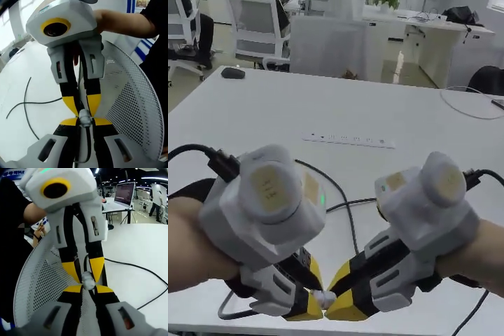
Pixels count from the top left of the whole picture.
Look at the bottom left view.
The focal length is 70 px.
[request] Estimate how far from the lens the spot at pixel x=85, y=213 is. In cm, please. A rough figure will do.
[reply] Estimated at 9 cm.
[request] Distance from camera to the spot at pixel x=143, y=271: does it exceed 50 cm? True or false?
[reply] False.
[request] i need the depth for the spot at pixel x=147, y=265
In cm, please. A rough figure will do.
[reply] It's 24 cm away.
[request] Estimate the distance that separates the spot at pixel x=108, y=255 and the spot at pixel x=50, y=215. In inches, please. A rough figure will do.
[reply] Best guess: 12 in.
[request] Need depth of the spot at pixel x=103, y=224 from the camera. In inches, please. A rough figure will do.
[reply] Approximately 3 in.
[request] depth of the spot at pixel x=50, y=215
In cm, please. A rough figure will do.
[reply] Approximately 9 cm.
